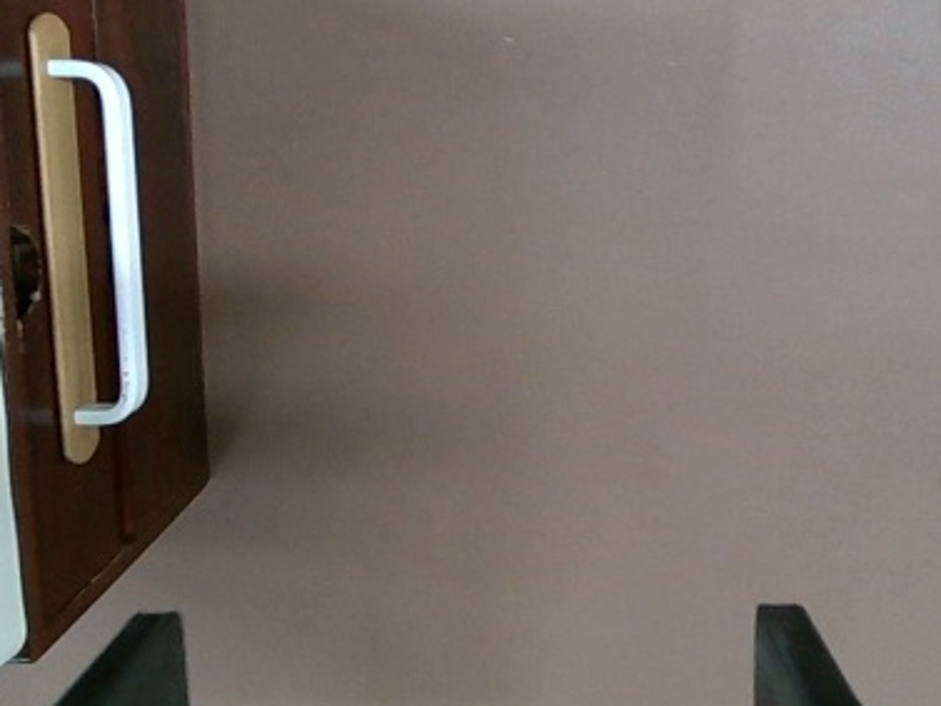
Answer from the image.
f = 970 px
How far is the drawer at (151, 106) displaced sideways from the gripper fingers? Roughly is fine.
left by 20 cm
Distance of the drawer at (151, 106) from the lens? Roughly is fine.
53 cm
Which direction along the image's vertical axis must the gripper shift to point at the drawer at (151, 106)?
up
